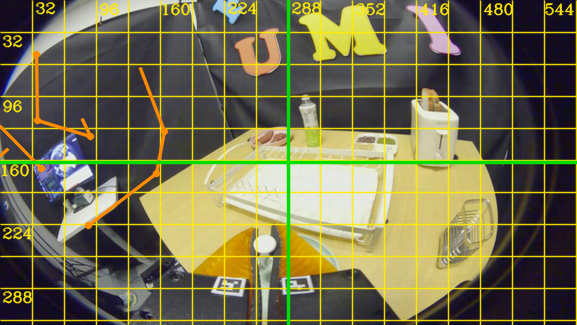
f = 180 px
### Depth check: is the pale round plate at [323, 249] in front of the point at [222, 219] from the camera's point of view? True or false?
True

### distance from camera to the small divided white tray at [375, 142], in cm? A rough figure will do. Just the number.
61

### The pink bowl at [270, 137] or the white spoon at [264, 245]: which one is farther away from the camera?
pink bowl

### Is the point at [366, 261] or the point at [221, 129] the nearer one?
point at [366, 261]

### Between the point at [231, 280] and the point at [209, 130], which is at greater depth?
point at [209, 130]

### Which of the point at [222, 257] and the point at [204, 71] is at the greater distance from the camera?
point at [204, 71]

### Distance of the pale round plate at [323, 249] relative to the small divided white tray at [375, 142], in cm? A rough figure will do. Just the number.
50

